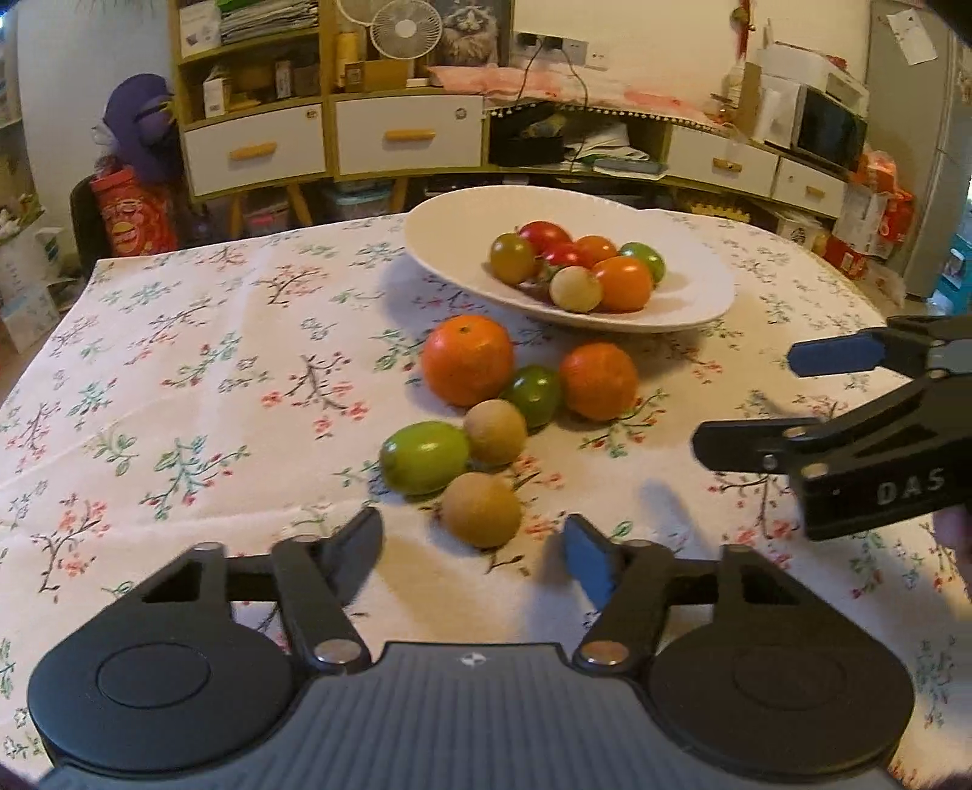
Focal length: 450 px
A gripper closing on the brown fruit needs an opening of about 2.9cm.
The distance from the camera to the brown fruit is 14.9cm.
